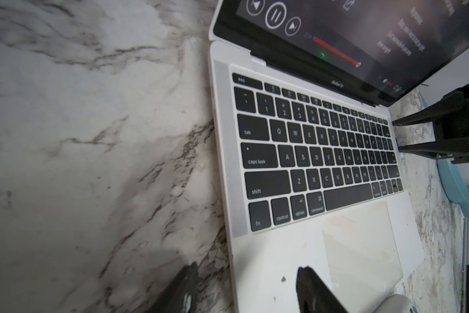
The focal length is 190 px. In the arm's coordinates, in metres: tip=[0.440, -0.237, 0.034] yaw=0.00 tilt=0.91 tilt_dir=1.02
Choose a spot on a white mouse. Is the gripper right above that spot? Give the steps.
White mouse: pixel (393, 311)
Where the gripper would land: (230, 269)
Offset right in the image ≈ 0.160 m
Offset up in the image ≈ -0.048 m
Image right, in the arm's axes = (cos(yaw), sin(yaw)) = (cos(0.00), sin(0.00)) = (1.000, 0.000)
Image up, in the arm's axes = (-sin(yaw), cos(yaw)) = (0.000, 1.000)
Move = offset right · image right + offset up · image up = 0.160 · (1.000, 0.000) + (-0.048) · (0.000, 1.000) = (0.160, -0.048) m
New position = tip + move = (0.440, -0.237) + (0.160, -0.048) = (0.600, -0.285) m
Length of the move = √(0.160² + (-0.048)²) = 0.167 m
Lined up (within 0.02 m)? 0.167 ≥ 0.02, so no
